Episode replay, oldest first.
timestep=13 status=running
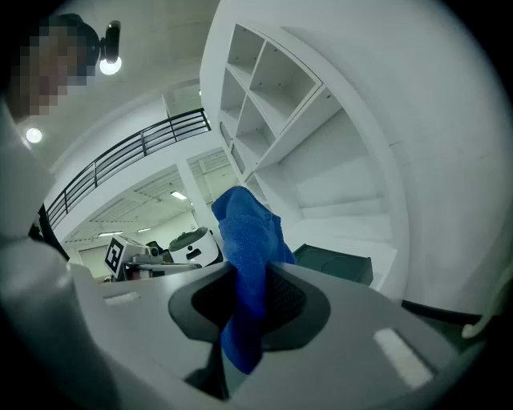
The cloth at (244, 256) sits 3.2 inches from the camera.
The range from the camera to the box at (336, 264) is 10.4 inches.
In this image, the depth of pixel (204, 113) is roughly 96.0 inches.
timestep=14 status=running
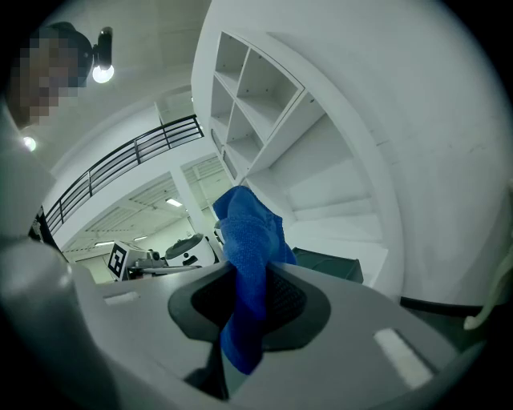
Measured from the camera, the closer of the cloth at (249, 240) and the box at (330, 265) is the cloth.
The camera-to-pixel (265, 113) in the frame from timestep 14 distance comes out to 20.9 inches.
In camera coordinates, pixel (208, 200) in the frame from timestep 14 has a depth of 148.5 inches.
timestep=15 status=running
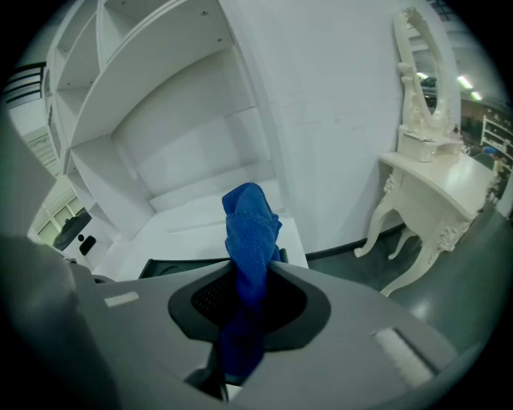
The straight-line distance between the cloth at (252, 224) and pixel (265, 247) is 0.8 inches.
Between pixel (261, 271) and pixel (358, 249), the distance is 41.9 inches.
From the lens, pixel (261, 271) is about 3.2 inches away.
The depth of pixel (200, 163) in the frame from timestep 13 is 108.5 inches.
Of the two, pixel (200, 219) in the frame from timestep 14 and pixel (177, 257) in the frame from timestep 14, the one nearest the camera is pixel (177, 257) in the frame from timestep 14.
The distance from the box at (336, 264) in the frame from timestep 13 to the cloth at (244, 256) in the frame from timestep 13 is 12.3 inches.
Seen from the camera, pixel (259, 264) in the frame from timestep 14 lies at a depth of 3.3 inches.
